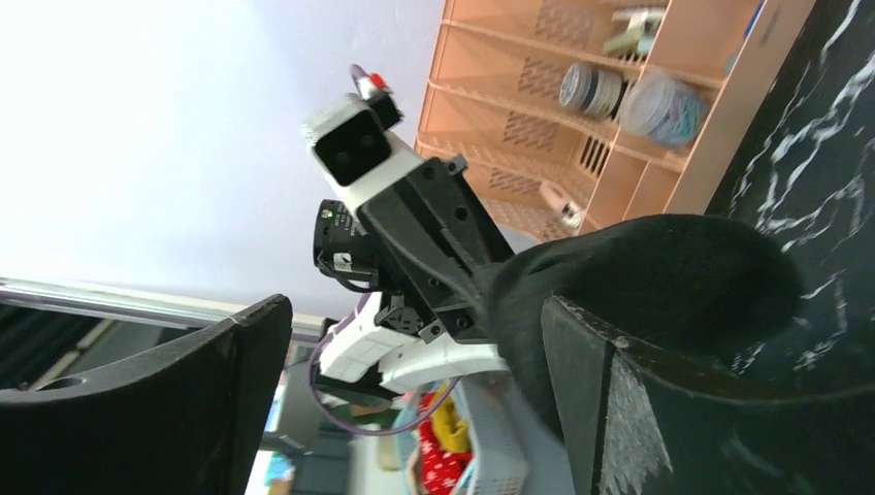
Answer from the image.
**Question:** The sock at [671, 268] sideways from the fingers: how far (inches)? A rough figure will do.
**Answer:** right 4 in

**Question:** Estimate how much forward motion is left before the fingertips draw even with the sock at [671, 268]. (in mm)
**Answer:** approximately 16 mm

